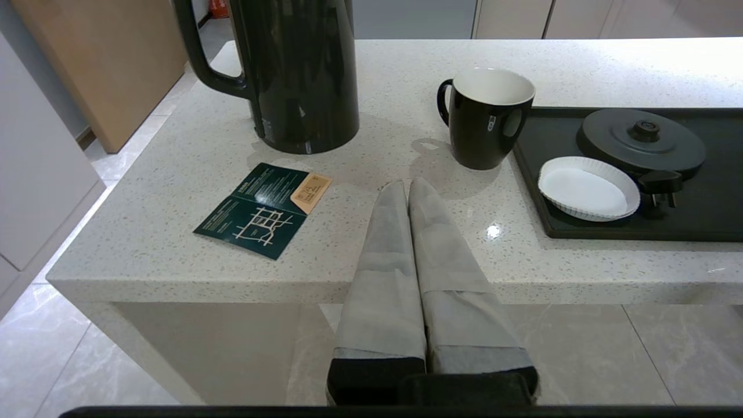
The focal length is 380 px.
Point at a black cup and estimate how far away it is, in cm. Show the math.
Location: (501, 90)
Edge pixels: (462, 164), (494, 68)
Span in pixels = √((494 - 462)² + (164 - 68)²) = 101 px
Real span ≈ 12.0 cm
Distance = focal length × real span / span in pixels = 380 × 12.0 / 101 = 45.1 cm
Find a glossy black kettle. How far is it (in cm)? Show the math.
Location: (295, 82)
Edge pixels: (198, 76), (355, 76)
Span in pixels = 355 - 198 = 157 px
Real span ≈ 18.1 cm
Distance = focal length × real span / span in pixels = 380 × 18.1 / 157 = 43.8 cm
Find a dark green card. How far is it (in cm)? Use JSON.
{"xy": [256, 219], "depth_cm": 39.9}
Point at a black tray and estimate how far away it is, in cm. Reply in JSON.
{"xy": [705, 219], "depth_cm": 39.7}
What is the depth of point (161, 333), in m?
0.456
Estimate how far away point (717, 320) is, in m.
1.184
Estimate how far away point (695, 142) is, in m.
0.465
